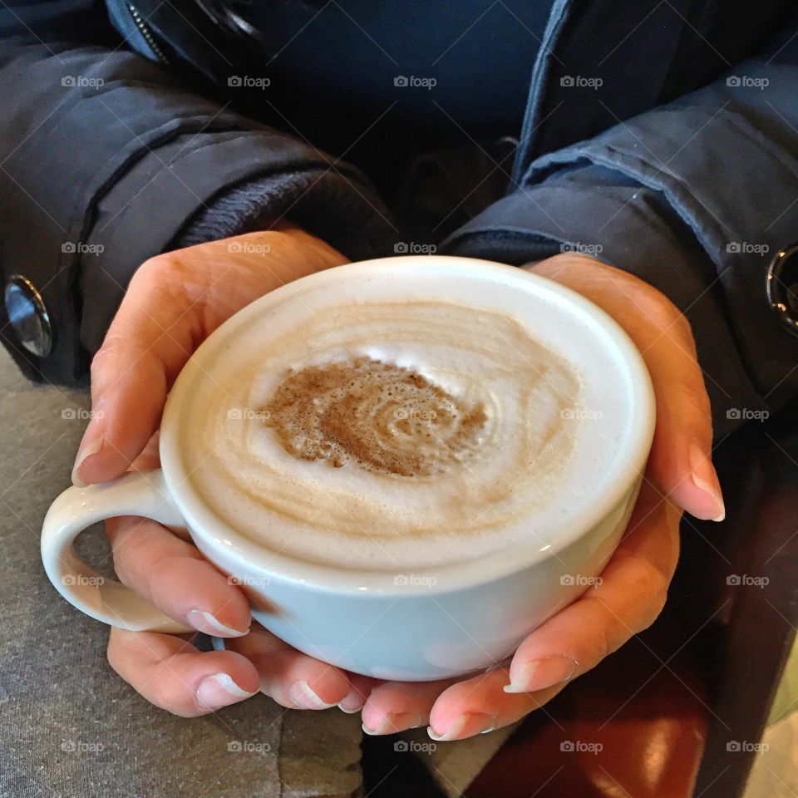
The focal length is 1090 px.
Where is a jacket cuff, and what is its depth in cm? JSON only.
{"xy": [622, 245], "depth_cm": 33.5}
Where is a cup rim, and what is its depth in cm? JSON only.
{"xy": [448, 571], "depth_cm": 23.0}
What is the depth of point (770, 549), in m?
0.321
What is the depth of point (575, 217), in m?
0.349
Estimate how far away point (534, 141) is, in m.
0.387
